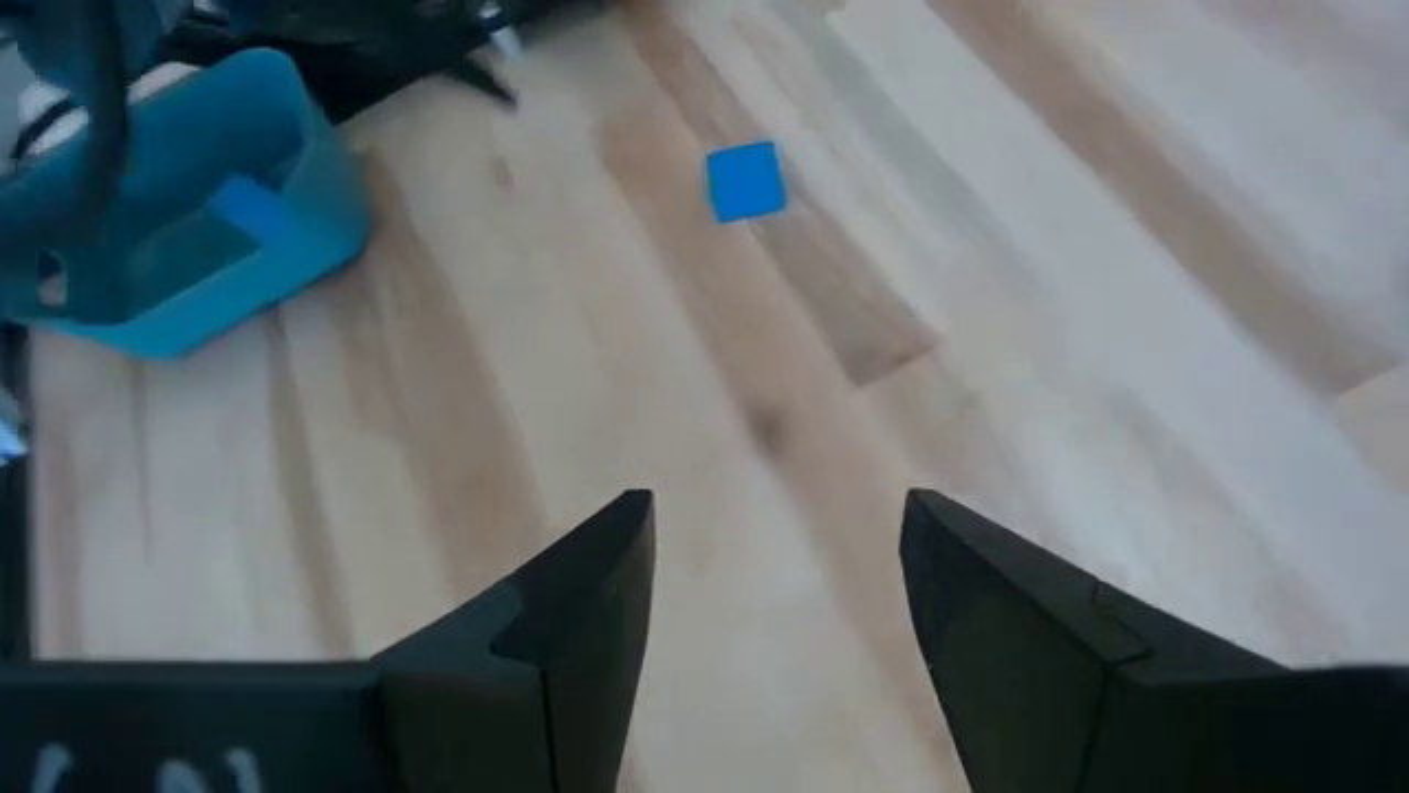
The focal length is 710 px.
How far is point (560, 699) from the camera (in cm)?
6.1
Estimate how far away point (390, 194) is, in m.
0.371
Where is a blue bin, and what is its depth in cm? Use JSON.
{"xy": [236, 219], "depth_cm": 36.6}
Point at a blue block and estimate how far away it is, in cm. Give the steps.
Position in the image: (745, 166)
Edges: (710, 189), (781, 174)
Apparent span = sqrt((781 - 710)**2 + (189 - 174)**2) = 73 px
Physical span ~ 3.2 cm
Depth = focal length * physical span / apparent span = 710 * 3.2 / 73 = 31.1 cm
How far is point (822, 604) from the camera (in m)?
0.250
